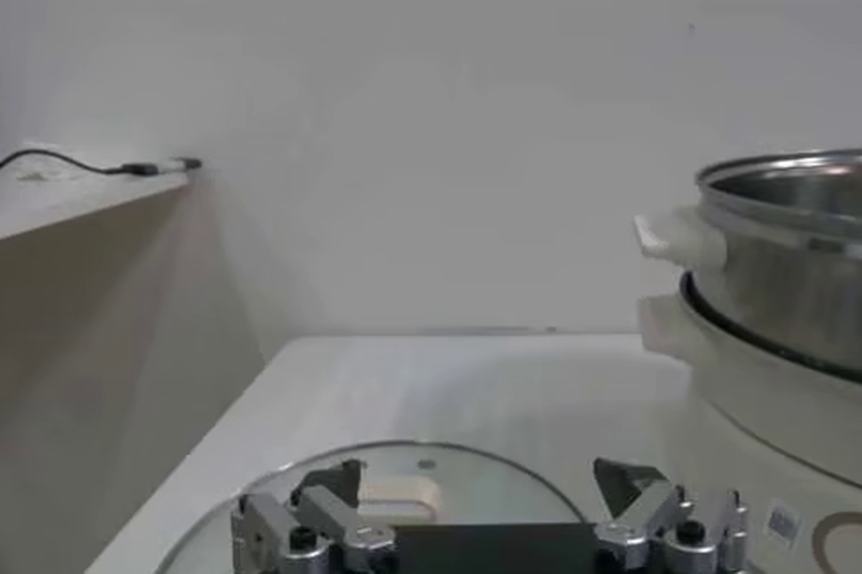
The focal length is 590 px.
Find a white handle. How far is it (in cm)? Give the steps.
Location: (678, 239)
Edges: (638, 238), (724, 238)
Size in the image = 724 - 638 = 86 px
Actual size ≈ 4.6 cm
Depth = focal length · actual size / size in the image = 590 · 4.6 / 86 = 31.6 cm
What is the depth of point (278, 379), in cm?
63.0
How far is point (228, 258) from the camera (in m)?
0.719
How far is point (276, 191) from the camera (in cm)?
68.0
